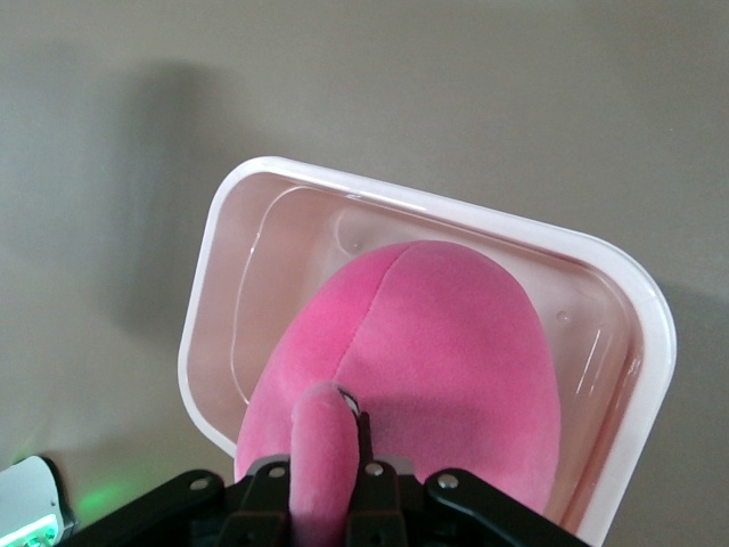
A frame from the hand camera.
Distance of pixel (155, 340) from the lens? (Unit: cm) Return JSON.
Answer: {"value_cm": 61.4}
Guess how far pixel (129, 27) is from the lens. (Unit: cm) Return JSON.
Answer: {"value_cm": 63.0}
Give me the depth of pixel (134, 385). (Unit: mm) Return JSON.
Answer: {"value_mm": 641}
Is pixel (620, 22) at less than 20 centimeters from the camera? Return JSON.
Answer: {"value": false}
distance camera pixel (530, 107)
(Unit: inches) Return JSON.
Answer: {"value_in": 14.5}
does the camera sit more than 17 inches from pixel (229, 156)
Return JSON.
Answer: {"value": true}
